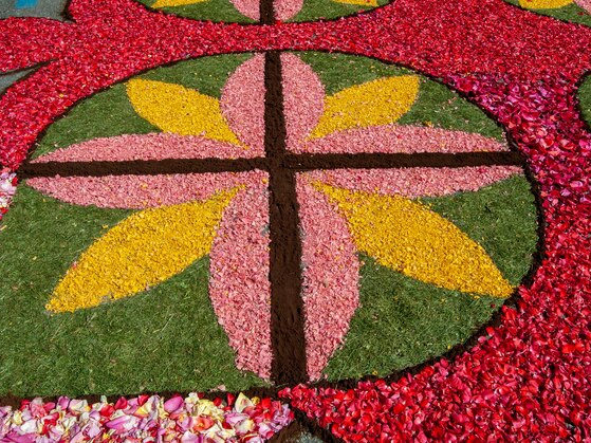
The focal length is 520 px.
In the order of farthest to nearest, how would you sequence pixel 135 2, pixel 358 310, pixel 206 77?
pixel 135 2 → pixel 206 77 → pixel 358 310

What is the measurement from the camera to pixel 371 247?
4208 millimetres

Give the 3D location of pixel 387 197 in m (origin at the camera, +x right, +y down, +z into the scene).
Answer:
(0.81, -0.21, 4.63)

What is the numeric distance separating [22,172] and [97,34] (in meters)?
2.83

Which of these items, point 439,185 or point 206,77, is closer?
point 439,185

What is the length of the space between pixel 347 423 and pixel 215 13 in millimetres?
6011

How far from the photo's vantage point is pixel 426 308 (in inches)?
151

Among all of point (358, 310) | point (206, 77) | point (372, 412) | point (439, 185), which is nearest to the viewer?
point (372, 412)

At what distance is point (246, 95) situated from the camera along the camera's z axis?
5.76 metres

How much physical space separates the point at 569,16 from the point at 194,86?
5461mm

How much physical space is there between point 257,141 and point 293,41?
6.89 feet

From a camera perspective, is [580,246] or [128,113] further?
[128,113]

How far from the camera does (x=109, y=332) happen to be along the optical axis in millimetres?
3661

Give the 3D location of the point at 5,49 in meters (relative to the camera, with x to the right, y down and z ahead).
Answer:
(-3.68, -2.19, 6.62)

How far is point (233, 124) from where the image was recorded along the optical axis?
539 cm

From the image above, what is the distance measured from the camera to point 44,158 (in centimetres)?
499

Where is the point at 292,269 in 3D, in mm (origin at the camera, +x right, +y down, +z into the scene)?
(-25, 369, 4066)

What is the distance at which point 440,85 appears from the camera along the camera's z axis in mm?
5940

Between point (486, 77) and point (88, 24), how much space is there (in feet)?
17.1

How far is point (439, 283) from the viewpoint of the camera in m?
3.99

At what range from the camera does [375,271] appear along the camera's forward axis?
4055mm

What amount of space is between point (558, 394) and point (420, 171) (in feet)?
7.41

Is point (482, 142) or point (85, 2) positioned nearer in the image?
point (482, 142)
